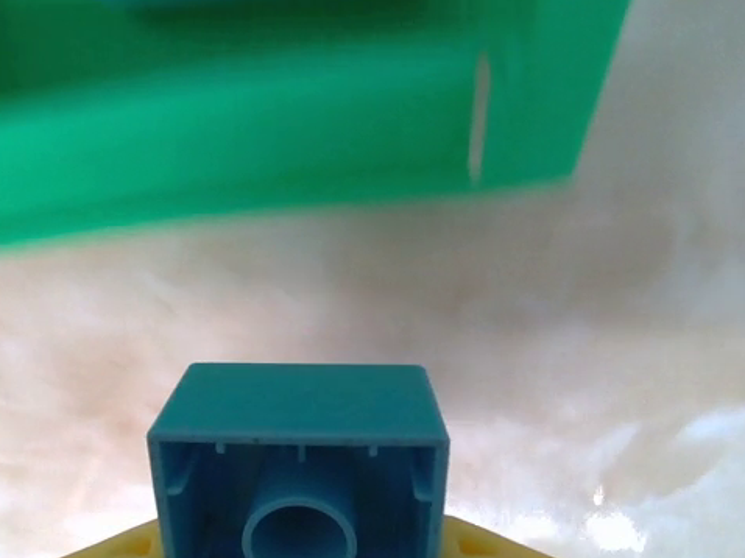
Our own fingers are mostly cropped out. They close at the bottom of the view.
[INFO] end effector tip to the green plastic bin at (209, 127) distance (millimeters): 65
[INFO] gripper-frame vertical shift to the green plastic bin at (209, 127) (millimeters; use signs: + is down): -59
